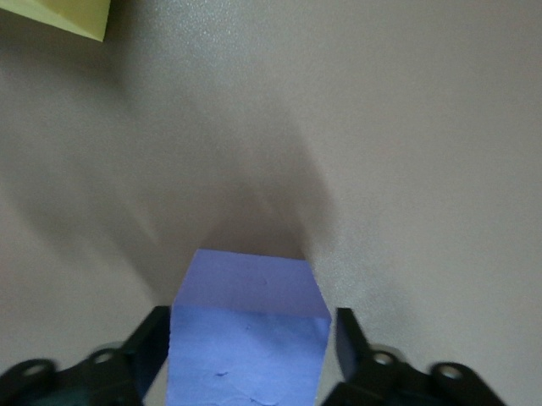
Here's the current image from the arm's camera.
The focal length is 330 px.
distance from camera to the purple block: 120 mm
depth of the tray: not found
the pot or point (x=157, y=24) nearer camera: can't see any pot
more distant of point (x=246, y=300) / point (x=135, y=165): point (x=135, y=165)
